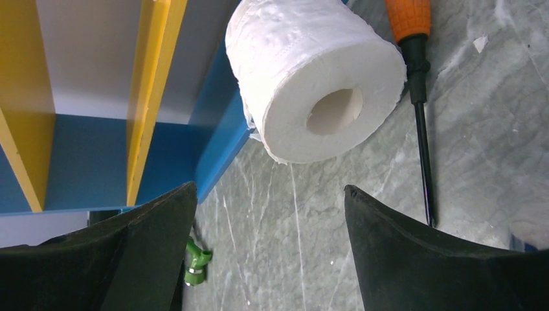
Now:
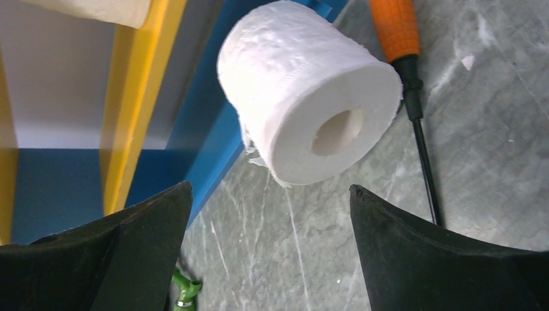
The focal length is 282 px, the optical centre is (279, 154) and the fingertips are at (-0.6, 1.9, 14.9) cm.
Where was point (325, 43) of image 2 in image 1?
[325, 18]
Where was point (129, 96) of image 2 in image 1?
[147, 67]
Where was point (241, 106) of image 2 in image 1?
[242, 80]
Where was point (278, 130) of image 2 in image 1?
[269, 105]
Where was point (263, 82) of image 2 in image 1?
[261, 56]
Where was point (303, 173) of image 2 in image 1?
[300, 152]
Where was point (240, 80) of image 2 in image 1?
[242, 54]
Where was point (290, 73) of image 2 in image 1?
[285, 47]
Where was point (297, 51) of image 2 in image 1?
[295, 25]
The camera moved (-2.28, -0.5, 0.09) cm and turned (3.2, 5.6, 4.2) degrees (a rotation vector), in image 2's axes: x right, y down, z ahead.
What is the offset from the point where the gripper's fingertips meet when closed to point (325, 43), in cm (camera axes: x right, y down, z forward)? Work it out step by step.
Same point in image 1: (325, 18)
Lens distortion: small
Corrected for the turn = (325, 18) rotated by (-3.2, -5.6, -4.2) degrees = (287, 36)
Parallax in x = 287 − 325 = -38 px
Pixels from centre = 287 − 279 = 8 px
Depth = (focal length × move right − pixels from centre × move ahead) ÷ parallax = (282 × (-2.28) − 8 × 0.09) ÷ (-38) = (-642.96 − 0.72) ÷ (-38) = -643.68 ÷ (-38) = 16.9 cm
Right of the camera = (x − centre x) × depth ÷ focal length = (325 − 279) × 16.9 ÷ 282 = 2.8 cm
Down from the camera = (y − centre y) × depth ÷ focal length = (43 − 154) × 16.9 ÷ 282 = -6.7 cm
Offset = (right, down, depth) − fingertips = (2.8, -6.7, 16.9) − (-0.6, 1.9, 14.9) = (3.4, -8.6, 2.0) cm
If I closed now, would that point be between the fingertips? no
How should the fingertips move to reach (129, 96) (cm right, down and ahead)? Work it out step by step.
Same point in image 1: (147, 67)
Lens distortion: small
Corrected for the turn = (147, 67) rotated by (-3.2, -5.6, -4.2) degrees = (108, 91)
Parallax in x = 108 − 129 = -21 px
Pixels from centre = 108 − 279 = -171 px
Depth = (focal length × move right − pixels from centre × move ahead) ÷ parallax = (282 × (-2.28) − (-171) × 0.09) ÷ (-21) = (-642.96 − (-15.39)) ÷ (-21) = -627.57 ÷ (-21) = 29.9 cm
Right of the camera = (x − centre x) × depth ÷ focal length = (129 − 279) × 29.9 ÷ 282 = -15.9 cm
Down from the camera = (y − centre y) × depth ÷ focal length = (96 − 154) × 29.9 ÷ 282 = -6.1 cm
Offset = (right, down, depth) − fingertips = (-15.9, -6.1, 29.9) − (-0.6, 1.9, 14.9) = (-15.3, -8.0, 15.0) cm
If I closed now, would that point be between the fingertips? no
